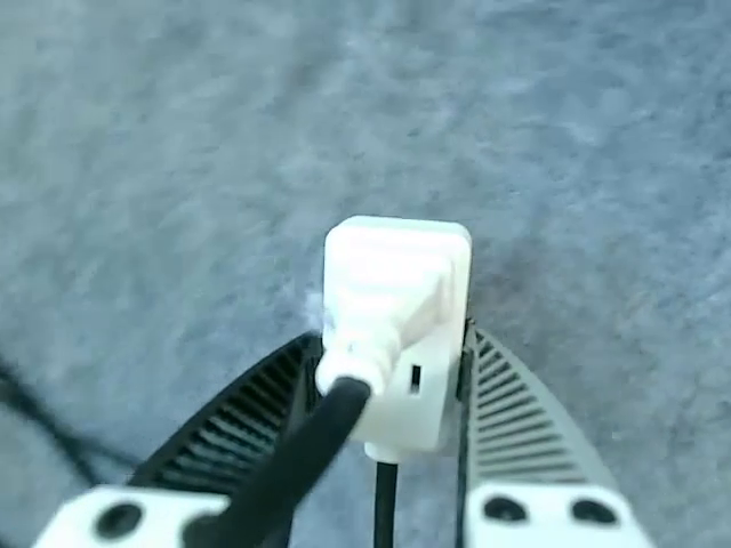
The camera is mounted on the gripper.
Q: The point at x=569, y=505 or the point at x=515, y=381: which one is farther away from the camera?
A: the point at x=515, y=381
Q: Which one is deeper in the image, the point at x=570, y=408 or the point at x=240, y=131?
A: the point at x=240, y=131
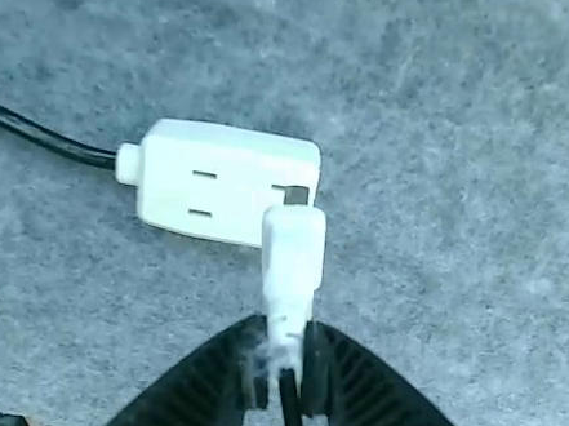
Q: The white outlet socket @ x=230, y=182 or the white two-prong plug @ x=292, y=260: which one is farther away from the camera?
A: the white outlet socket
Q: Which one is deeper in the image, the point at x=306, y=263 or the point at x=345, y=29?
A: the point at x=345, y=29
